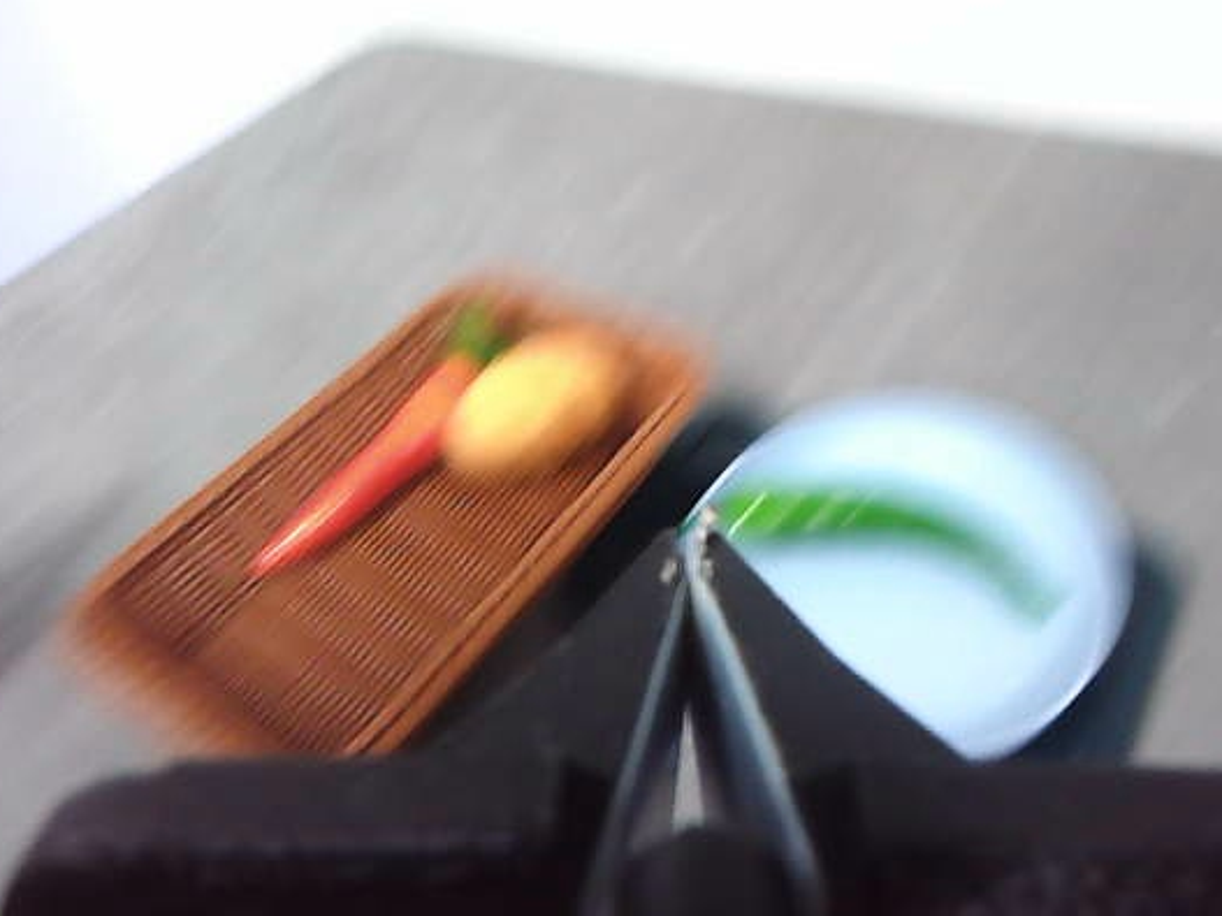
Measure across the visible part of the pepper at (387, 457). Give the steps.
Real size: about 15.7 cm
Opposite edges: (305, 555), (495, 330)
Apparent size = sqrt((495 - 305)^2 + (555 - 330)^2) = 294 px
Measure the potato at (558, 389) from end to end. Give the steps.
Real size: about 10.8 cm
Opposite edges: (454, 467), (616, 347)
Apparent size = sqrt((616 - 454)^2 + (467 - 347)^2) = 202 px
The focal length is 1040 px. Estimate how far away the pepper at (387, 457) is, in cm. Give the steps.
Depth = focal length * real size / apparent size = 1040 * 15.7 / 294 = 55.5 cm
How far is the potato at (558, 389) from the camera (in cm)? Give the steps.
Depth = focal length * real size / apparent size = 1040 * 10.8 / 202 = 55.6 cm
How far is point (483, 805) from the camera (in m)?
0.055
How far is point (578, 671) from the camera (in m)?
0.092
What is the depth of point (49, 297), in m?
0.795
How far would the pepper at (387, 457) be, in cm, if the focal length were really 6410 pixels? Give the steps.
Depth = focal length * real size / apparent size = 6410 * 15.7 / 294 = 342.3 cm
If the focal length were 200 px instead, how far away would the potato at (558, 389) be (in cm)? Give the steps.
Depth = focal length * real size / apparent size = 200 * 10.8 / 202 = 10.7 cm
